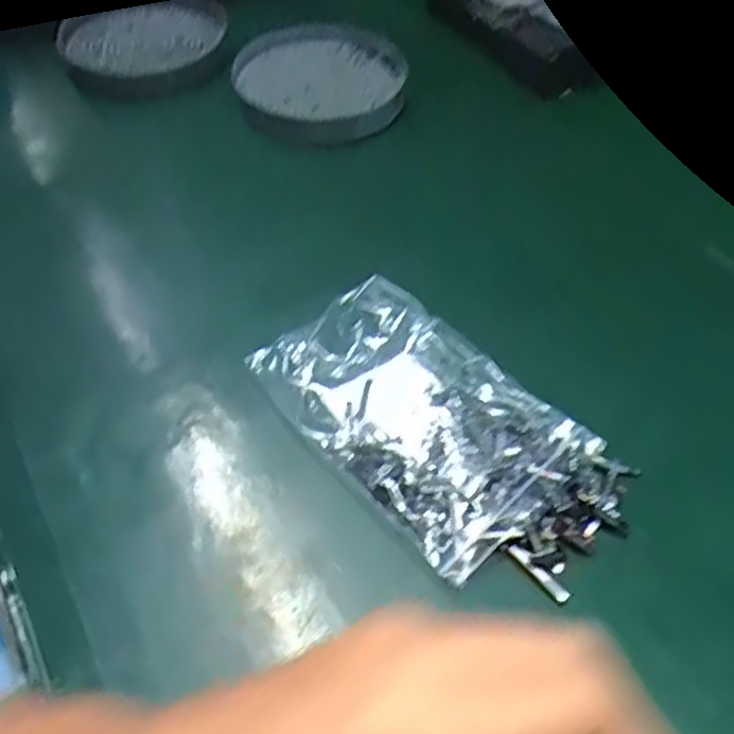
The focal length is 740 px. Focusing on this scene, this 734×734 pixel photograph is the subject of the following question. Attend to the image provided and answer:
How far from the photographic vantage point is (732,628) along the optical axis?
0.916ft

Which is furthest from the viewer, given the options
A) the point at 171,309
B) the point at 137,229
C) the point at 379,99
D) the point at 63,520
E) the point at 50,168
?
the point at 171,309

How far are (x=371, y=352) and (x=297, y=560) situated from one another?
0.329ft

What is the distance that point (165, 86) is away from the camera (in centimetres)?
50.6

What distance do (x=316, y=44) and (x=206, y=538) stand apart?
0.376 m

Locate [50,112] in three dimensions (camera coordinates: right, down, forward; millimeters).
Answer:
(-278, -223, 649)

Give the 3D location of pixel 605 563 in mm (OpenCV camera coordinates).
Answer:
(94, 78, 292)

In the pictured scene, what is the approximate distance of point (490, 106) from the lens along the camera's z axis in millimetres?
517

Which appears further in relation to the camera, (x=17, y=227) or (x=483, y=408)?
(x=17, y=227)

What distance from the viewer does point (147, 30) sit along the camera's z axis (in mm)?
550

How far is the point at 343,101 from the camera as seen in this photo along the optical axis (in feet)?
1.635

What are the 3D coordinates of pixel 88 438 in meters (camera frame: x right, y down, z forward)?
(-0.119, 0.031, 0.317)

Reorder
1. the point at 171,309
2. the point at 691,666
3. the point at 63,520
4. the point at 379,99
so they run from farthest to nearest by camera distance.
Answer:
the point at 171,309
the point at 379,99
the point at 63,520
the point at 691,666

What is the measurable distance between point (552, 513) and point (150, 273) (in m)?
0.890

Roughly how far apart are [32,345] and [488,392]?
81.8 centimetres

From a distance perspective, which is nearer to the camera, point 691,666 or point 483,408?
point 691,666

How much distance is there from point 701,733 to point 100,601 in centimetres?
22.2

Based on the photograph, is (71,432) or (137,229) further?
(137,229)

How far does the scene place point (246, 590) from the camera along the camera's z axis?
28.5 cm

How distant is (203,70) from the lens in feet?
1.728

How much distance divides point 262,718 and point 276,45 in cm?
46.4

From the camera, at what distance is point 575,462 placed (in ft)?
1.029

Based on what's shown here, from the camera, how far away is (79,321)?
103.3 cm
